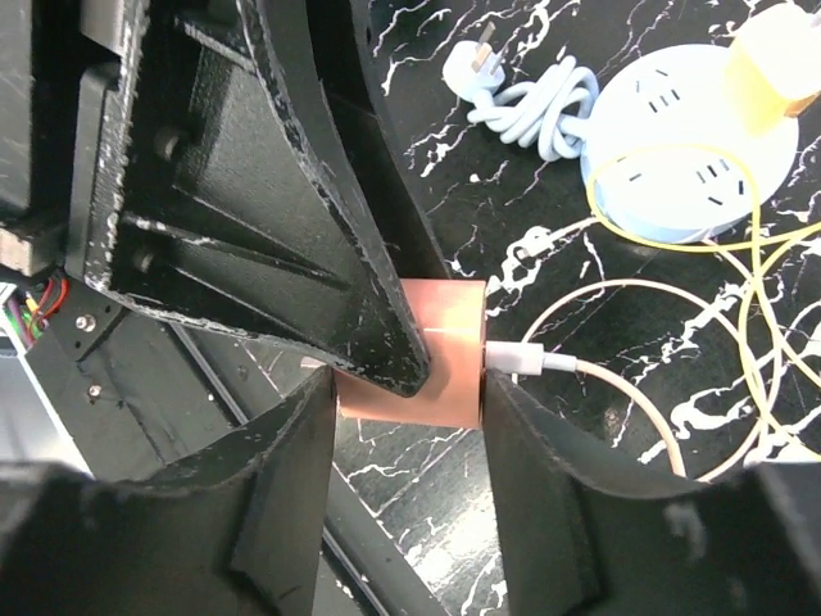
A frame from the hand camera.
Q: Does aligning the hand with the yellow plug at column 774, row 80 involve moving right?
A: Yes.
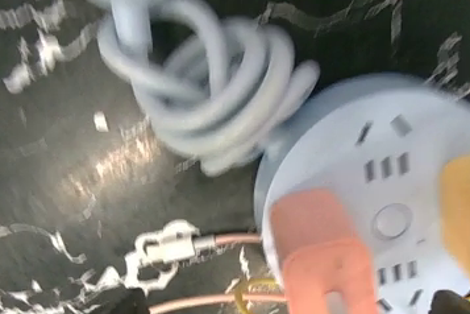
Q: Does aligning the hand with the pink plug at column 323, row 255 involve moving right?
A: Yes.
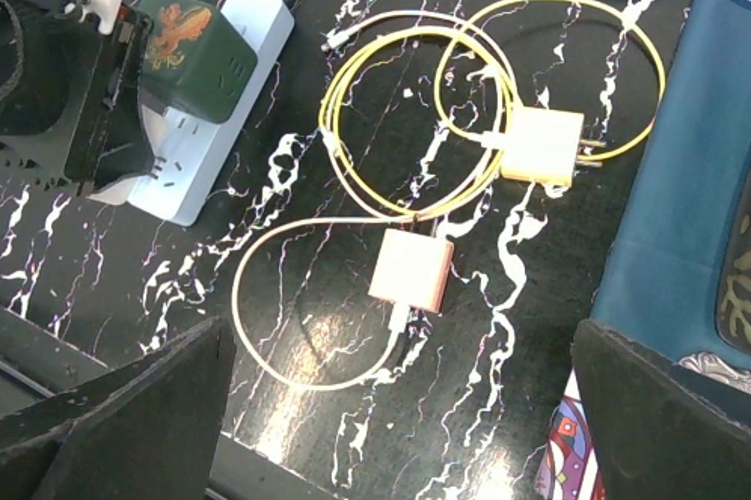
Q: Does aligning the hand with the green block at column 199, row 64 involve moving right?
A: No.
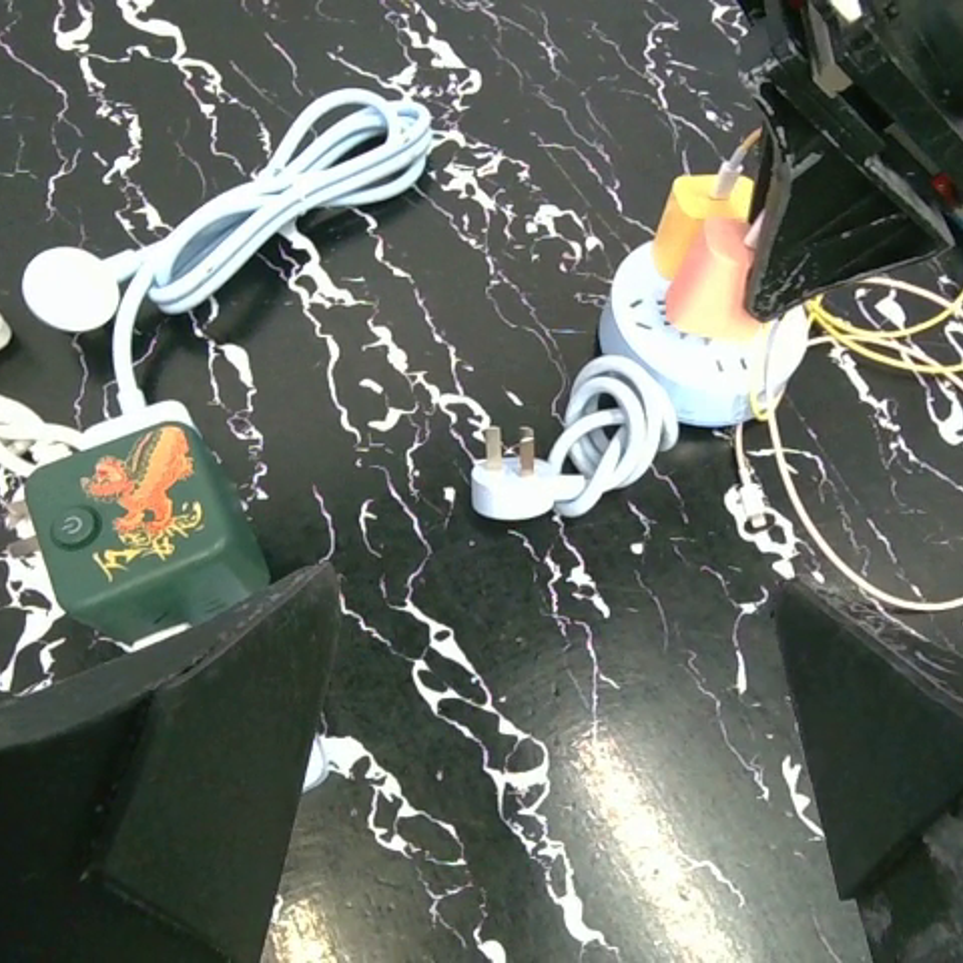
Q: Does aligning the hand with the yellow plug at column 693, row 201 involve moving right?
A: Yes.
